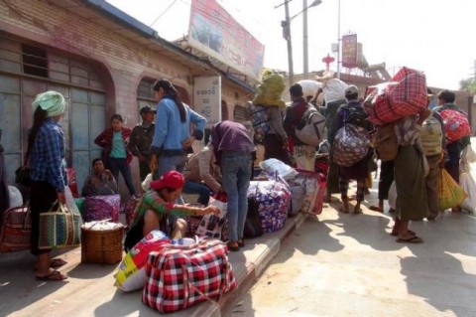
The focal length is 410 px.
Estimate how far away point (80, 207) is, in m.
5.38
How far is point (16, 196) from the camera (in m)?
4.57
